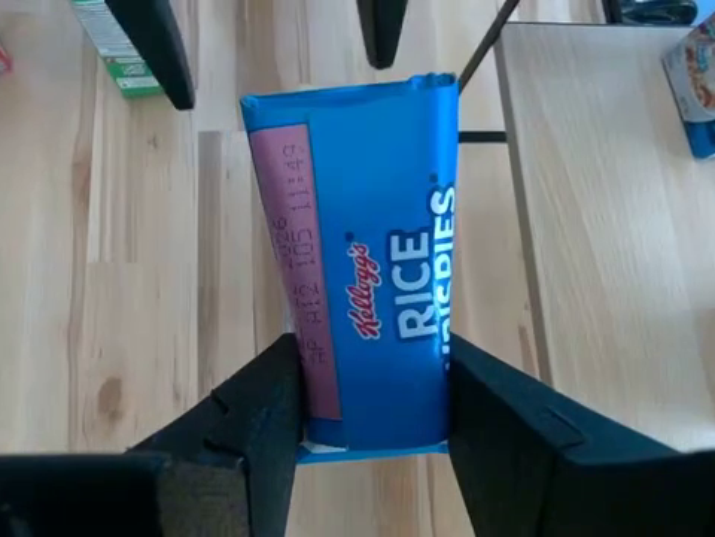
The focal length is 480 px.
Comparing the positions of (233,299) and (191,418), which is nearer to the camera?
(191,418)

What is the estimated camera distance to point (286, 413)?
0.271 feet

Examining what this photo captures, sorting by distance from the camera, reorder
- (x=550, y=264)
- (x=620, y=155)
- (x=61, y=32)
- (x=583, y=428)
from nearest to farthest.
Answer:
1. (x=583, y=428)
2. (x=550, y=264)
3. (x=620, y=155)
4. (x=61, y=32)

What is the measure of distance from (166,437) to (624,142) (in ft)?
1.047

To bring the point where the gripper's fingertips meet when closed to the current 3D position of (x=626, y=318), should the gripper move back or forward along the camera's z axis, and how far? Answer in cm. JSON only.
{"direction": "forward", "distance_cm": 16.6}

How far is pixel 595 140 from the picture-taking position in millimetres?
297

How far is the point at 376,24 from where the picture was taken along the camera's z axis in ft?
0.350

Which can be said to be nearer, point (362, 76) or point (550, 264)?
point (550, 264)

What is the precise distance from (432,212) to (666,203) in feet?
0.884

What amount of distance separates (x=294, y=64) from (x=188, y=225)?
181mm

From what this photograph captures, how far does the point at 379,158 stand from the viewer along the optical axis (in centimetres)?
8.6

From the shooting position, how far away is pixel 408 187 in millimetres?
87

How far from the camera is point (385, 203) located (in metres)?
0.087

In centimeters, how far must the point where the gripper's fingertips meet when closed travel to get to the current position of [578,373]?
19.5

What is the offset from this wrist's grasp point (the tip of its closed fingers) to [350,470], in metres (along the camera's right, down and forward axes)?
(-0.009, 0.138, 0.264)

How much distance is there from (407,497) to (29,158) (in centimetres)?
41.4

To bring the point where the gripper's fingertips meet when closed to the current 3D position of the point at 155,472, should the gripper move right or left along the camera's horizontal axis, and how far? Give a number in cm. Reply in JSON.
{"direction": "left", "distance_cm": 1.9}

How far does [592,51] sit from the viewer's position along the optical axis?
1.022 feet

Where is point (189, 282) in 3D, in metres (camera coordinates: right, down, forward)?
(-0.137, 0.011, 0.384)

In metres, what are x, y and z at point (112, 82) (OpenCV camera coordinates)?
(-0.217, -0.164, 0.411)

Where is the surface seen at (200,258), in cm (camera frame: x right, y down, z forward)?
(-13.0, -0.8, 39.0)

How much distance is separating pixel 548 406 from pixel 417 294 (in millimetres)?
28

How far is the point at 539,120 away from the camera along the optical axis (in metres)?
0.295

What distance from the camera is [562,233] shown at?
28.1cm

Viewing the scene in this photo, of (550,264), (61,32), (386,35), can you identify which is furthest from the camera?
(61,32)

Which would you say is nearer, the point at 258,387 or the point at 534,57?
the point at 258,387

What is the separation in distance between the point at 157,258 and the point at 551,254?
293mm
